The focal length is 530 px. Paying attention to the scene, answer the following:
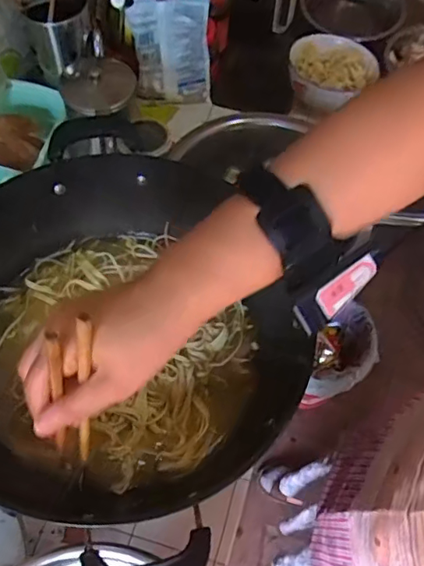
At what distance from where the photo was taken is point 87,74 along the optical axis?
75.9 centimetres

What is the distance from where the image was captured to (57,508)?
414 mm

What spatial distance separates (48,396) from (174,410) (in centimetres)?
21.3

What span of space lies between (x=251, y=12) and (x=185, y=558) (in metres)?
0.91

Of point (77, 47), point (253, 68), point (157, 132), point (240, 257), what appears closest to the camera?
point (240, 257)

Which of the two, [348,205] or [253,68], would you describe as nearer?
[348,205]

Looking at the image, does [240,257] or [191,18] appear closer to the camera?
[240,257]

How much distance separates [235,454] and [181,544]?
6.25 inches

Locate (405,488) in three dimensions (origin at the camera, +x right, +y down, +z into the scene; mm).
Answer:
(163, 174, 422)

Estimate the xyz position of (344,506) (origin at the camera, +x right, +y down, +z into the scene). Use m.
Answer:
(0.161, 0.271, 0.601)

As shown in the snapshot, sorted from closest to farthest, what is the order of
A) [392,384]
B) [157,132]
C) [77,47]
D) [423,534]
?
1. [423,534]
2. [157,132]
3. [77,47]
4. [392,384]

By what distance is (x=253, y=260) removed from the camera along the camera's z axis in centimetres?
32.5

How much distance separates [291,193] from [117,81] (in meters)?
0.54

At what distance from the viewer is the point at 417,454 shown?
1.421ft

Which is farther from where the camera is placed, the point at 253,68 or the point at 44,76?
the point at 253,68

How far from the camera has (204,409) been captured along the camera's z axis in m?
0.53

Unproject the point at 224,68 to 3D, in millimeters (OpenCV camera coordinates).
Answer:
(22, -355, 972)

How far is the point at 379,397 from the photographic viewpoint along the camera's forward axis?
1447 millimetres

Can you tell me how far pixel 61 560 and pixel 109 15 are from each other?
76.8cm

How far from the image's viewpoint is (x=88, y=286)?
1.971 feet

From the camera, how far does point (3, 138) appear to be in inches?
31.39

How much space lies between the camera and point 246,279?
328 millimetres

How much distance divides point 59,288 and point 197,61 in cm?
49.0
